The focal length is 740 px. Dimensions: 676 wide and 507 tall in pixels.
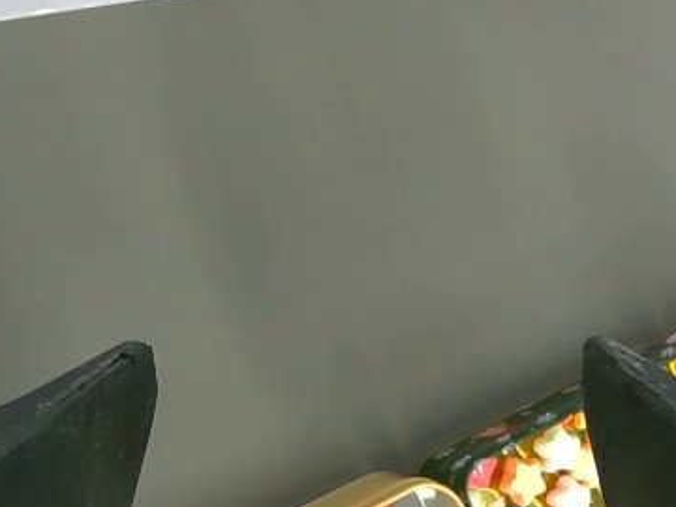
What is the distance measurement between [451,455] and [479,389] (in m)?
0.046

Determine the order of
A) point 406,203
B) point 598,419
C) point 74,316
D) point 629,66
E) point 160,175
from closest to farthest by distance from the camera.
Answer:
point 598,419 → point 74,316 → point 160,175 → point 406,203 → point 629,66

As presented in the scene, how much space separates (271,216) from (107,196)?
0.255 feet

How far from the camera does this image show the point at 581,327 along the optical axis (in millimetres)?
406

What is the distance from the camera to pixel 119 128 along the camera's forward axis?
35.5cm

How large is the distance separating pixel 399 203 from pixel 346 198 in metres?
0.029

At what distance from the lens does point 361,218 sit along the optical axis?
1.250 ft

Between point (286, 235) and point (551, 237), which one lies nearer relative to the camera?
point (286, 235)

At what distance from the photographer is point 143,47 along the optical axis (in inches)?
14.46

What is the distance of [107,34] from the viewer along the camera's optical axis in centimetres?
36.3

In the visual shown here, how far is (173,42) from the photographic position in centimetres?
37.2

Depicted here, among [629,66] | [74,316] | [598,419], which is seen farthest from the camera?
[629,66]

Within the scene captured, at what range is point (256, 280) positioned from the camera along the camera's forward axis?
1.174 feet

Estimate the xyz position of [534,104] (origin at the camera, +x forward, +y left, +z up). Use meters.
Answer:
(0.428, -0.115, 0.087)

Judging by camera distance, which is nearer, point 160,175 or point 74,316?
point 74,316

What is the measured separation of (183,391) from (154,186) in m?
0.098

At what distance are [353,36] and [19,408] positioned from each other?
1.092ft

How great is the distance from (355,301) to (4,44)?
8.14 inches

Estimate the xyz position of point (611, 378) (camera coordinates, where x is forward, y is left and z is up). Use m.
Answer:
(0.129, -0.049, -0.022)

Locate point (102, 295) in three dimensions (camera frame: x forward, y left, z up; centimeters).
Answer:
(33.6, 10.7, -1.9)

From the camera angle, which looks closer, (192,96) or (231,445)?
(231,445)

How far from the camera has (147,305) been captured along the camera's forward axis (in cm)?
34.1

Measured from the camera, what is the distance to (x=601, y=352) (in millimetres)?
135
